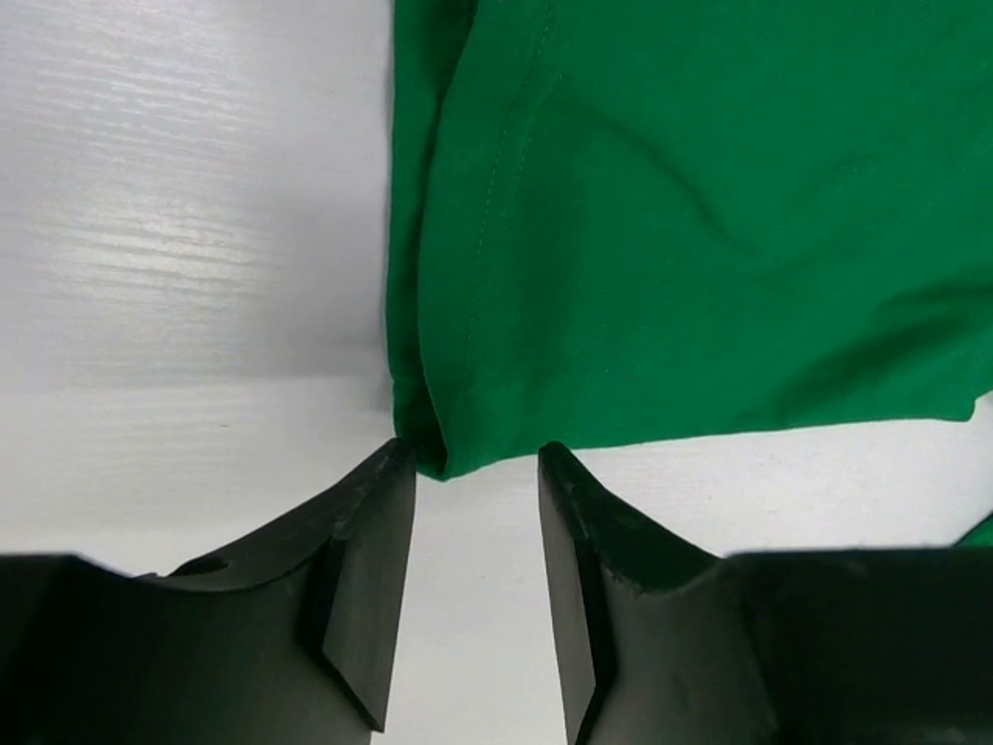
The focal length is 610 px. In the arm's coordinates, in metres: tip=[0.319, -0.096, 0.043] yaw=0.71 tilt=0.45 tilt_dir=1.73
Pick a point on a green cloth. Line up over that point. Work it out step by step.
Green cloth: at (685, 218)
Where the gripper would land: (458, 397)
Offset right in the picture ≈ 0.062 m
Offset up in the picture ≈ 0.046 m
Picture right, in the arm's axes = (cos(yaw), sin(yaw)) = (cos(0.71), sin(0.71)) = (0.758, 0.652)
Picture up, in the arm's axes = (-sin(yaw), cos(yaw)) = (-0.652, 0.758)
Move = offset right · picture right + offset up · picture up = 0.062 · (0.758, 0.652) + 0.046 · (-0.652, 0.758) = (0.017, 0.075) m
Target = tip + move = (0.319, -0.096) + (0.017, 0.075) = (0.336, -0.021) m
Length of the move = √(0.017² + 0.075²) = 0.077 m
Lined up to begin with (within 0.02 m)? 0.077 ≥ 0.02, so no
